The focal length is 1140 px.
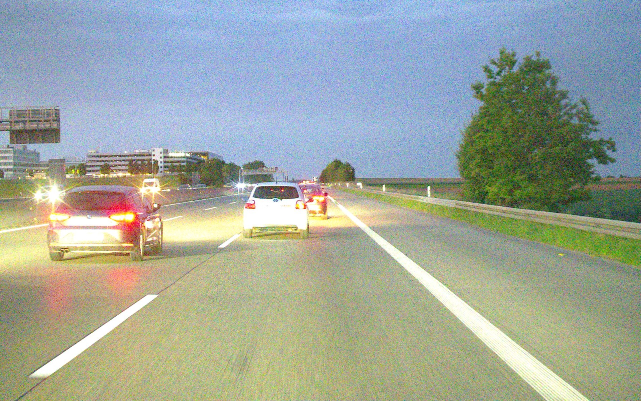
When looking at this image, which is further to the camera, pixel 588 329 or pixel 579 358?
pixel 588 329

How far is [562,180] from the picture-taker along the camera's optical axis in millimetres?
52030

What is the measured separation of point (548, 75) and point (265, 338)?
1769 inches

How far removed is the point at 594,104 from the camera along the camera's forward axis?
5289 cm

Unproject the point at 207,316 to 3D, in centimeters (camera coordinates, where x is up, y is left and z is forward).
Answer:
(-136, 127, 1307)

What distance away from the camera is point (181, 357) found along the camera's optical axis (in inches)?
393

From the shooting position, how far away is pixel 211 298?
14.9m

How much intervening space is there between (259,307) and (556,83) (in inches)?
1620

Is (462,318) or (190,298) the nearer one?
(462,318)

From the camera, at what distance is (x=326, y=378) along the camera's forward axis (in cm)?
901

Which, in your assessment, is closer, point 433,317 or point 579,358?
point 579,358

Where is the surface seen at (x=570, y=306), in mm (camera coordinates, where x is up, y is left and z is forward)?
(-1349, -3114, 14127)

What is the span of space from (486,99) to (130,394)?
49291 millimetres

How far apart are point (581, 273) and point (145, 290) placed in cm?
747

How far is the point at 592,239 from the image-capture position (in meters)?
25.3

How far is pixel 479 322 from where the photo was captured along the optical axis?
41.0ft

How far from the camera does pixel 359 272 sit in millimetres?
19282

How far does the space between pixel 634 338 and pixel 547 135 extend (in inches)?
1682

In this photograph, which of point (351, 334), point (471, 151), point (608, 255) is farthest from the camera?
point (471, 151)

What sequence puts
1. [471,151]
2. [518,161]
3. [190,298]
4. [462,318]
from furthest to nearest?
[471,151], [518,161], [190,298], [462,318]

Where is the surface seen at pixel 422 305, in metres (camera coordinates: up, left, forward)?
(-1.35, -1.30, 14.26)

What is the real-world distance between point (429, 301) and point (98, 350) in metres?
5.54

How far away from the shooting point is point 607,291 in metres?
16.2
